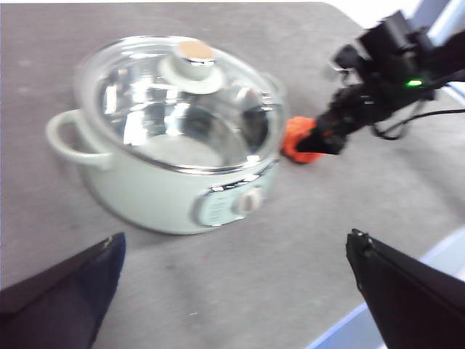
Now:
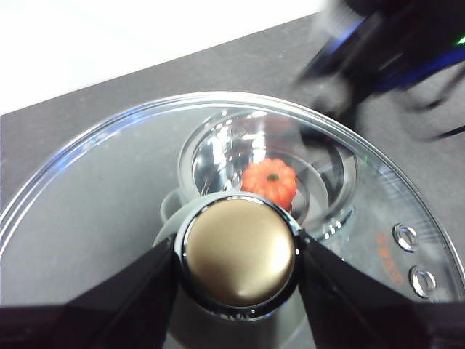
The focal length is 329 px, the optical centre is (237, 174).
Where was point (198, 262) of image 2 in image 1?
moved
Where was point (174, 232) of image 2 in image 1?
moved
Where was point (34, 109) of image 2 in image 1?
out of view
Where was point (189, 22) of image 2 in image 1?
out of view
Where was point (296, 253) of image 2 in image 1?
moved
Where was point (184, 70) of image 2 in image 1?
[96, 16]
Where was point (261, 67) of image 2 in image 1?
[184, 34]
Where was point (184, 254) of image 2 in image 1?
moved
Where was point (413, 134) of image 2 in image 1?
hidden
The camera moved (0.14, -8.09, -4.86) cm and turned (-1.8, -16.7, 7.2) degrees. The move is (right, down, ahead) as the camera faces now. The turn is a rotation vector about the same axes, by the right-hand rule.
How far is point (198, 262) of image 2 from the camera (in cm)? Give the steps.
In image 1: it moved, so can't triangulate
Depth ≈ 10.5 cm
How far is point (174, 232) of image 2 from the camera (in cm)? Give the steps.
In image 1: it moved, so can't triangulate
Depth ≈ 12.8 cm
